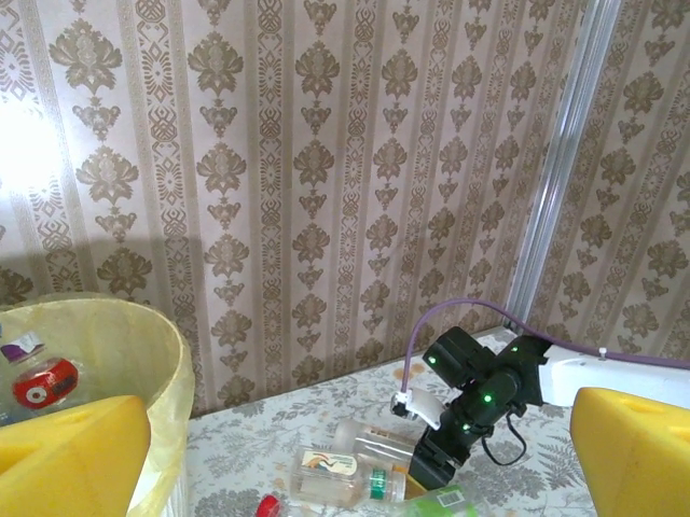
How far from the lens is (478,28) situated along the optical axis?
2.255 feet

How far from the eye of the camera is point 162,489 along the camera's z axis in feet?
1.311

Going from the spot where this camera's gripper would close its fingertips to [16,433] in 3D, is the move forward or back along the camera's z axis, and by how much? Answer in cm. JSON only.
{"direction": "back", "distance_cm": 2.0}

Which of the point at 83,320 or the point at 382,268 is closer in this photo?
the point at 83,320

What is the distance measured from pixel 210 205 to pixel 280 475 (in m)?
0.420

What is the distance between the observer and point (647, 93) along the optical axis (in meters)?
0.744

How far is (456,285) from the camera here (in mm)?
940

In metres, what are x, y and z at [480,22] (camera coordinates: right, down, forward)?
(0.217, -0.391, 0.685)

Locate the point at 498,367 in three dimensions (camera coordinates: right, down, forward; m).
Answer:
(0.188, 0.136, 0.524)

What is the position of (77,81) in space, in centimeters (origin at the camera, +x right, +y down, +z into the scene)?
(-30.6, -20.0, 46.8)

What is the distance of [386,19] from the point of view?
0.609 meters

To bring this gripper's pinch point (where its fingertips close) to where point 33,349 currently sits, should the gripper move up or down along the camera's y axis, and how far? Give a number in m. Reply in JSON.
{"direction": "down", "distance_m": 0.057}

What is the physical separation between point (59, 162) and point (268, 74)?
279 mm

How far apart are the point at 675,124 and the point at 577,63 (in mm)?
216

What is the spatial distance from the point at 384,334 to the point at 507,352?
0.389 meters

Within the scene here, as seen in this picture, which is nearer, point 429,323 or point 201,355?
point 201,355

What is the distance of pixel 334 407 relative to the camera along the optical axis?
0.768m

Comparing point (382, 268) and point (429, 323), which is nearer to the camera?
point (382, 268)

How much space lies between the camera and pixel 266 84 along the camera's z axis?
0.567m

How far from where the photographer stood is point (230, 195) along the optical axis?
23.94 inches

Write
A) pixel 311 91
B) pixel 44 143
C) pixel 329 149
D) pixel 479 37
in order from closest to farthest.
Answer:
pixel 44 143, pixel 311 91, pixel 329 149, pixel 479 37

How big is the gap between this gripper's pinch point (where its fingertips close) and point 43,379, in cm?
45.5

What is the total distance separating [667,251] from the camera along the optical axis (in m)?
0.756

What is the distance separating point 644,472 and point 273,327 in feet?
2.307

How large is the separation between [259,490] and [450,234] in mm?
575

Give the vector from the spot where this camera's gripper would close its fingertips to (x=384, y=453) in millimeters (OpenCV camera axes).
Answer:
(52, 259, 536)

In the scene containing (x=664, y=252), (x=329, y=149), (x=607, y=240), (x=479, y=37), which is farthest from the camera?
(x=607, y=240)
